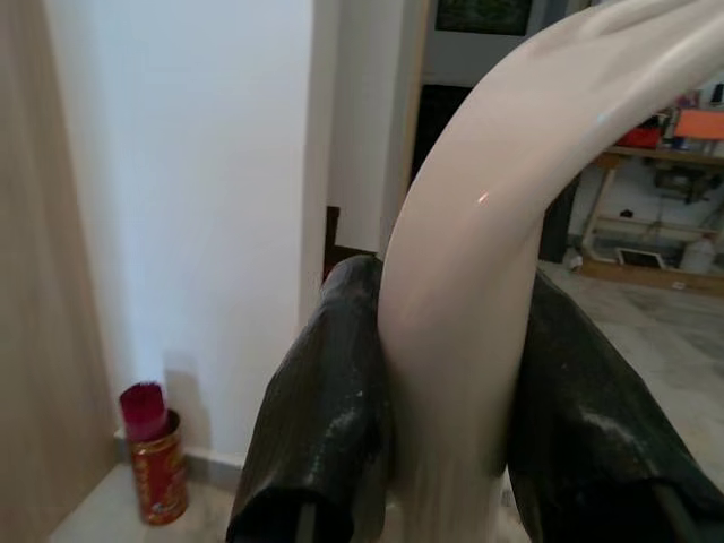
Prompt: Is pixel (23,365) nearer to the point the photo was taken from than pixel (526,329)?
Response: No.

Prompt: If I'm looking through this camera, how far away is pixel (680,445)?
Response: ~6.3 cm.

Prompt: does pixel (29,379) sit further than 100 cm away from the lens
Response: No.

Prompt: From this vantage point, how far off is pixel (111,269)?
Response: ~85.4 cm.

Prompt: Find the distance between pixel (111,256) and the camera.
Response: ~84.4 cm.

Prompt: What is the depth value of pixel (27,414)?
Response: ~77.5 cm.

